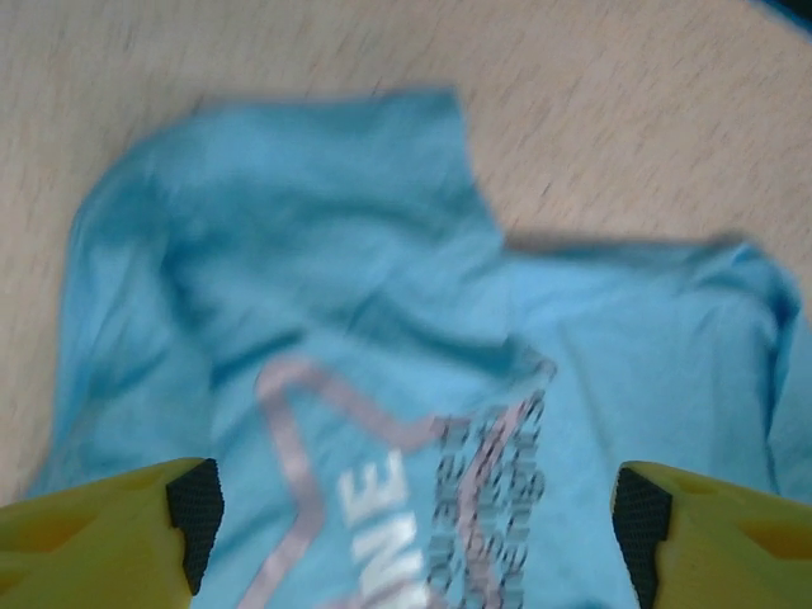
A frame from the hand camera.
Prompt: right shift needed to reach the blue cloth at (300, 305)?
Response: no

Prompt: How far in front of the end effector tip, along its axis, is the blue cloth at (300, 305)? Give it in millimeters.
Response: 132 mm

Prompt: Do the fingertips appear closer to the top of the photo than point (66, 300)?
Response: no

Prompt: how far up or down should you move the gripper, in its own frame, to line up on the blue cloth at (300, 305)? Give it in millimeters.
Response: 30 mm down

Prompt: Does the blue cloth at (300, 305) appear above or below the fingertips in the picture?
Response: above

